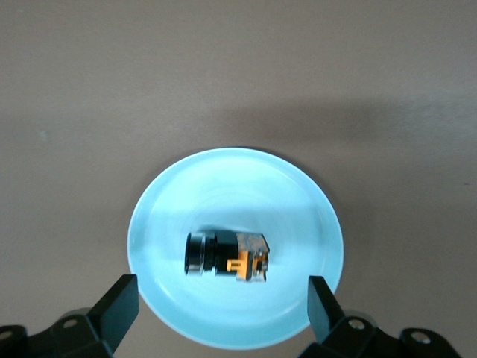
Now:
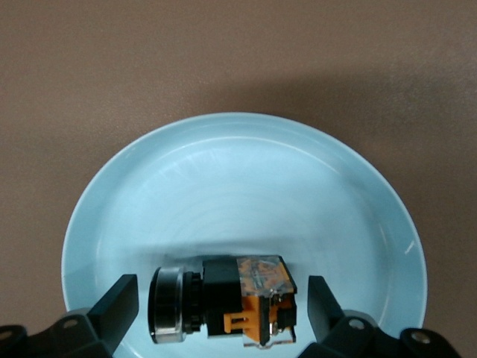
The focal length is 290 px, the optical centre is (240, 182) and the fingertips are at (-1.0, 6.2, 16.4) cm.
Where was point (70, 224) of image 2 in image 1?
[138, 203]
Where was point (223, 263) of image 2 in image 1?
[228, 234]
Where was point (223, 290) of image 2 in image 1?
[228, 247]
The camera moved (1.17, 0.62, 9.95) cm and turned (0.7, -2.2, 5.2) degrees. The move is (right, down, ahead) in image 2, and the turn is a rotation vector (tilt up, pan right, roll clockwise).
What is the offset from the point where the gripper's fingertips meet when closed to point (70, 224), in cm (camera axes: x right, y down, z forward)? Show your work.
Same point in image 1: (138, 203)
Lens distortion: small
With the camera's turn undone = (138, 203) rotated by (-0.7, 2.2, -5.2) degrees = (153, 215)
Disparity in x = 153 − 70 = 83 px
Pixels from centre = 153 − 240 = -87 px
Depth = (focal length × move right − pixels from centre × move ahead) / disparity = (290 × 1.17 − (-87) × 9.95) / 83 = (339.3 − (-865.65)) / 83 = 1204.95 / 83 = 14.5 cm
Right of the camera = (x − centre x) × depth / focal length = (70 − 240) × 14.5 / 290 = -8.5 cm
Down from the camera = (y − centre y) × depth / focal length = (224 − 182) × 14.5 / 290 = 2.1 cm
From the fingertips = (right, down, depth) − fingertips = (-8.5, 2.1, 14.5) − (-1.0, 6.2, 16.4) = (-7.5, -4.1, -1.9) cm
Would the fingertips close on that exact spot? no
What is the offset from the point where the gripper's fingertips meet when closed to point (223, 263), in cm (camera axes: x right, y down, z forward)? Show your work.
Same point in image 1: (228, 234)
Lens distortion: small
With the camera's turn undone = (228, 234) rotated by (-0.7, 2.2, -5.2) degrees = (244, 238)
Disparity in y = 238 − 263 = -25 px
Pixels from centre = 238 − 182 = 56 px
Depth = (focal length × move down − pixels from centre × move ahead) / disparity = (290 × 0.62 − 56 × 9.95) / (-25) = (179.8 − 557.2) / (-25) = -377.4 / (-25) = 15.1 cm
Right of the camera = (x − centre x) × depth / focal length = (223 − 240) × 15.1 / 290 = -0.9 cm
Down from the camera = (y − centre y) × depth / focal length = (263 − 182) × 15.1 / 290 = 4.2 cm
From the fingertips = (right, down, depth) − fingertips = (-0.9, 4.2, 15.1) − (-1.0, 6.2, 16.4) = (0.1, -2.0, -1.3) cm
Would the fingertips close on that exact spot? no
